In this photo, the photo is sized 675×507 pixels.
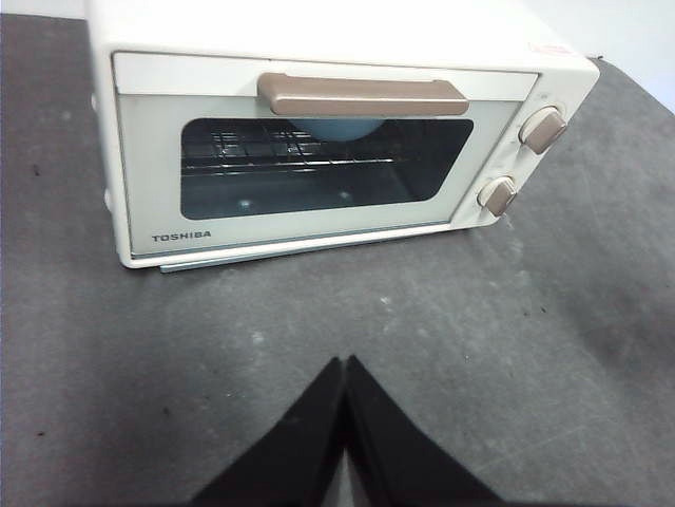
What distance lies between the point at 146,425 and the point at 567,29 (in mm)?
1009

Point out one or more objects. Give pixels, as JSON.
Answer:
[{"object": "blue bowl", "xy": [335, 129]}]

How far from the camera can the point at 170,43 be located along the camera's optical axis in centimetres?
24.1

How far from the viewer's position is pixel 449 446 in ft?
1.202

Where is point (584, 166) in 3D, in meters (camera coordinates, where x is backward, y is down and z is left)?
(-0.706, -0.129, -0.351)

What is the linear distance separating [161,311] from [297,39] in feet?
0.738

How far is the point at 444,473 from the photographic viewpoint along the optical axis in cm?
7.0

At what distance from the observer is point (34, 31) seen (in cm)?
56.0

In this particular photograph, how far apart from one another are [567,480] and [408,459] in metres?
0.371

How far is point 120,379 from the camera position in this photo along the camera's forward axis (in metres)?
0.332

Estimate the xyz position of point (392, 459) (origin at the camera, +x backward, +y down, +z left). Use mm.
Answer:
(-74, 32, -7)

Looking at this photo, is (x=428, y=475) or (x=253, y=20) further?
(x=253, y=20)

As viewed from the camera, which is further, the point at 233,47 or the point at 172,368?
the point at 172,368

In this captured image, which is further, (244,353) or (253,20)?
(244,353)

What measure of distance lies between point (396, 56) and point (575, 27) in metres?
0.839

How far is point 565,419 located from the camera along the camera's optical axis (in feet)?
1.344

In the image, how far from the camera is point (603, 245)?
58.9 centimetres

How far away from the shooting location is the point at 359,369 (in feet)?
0.359
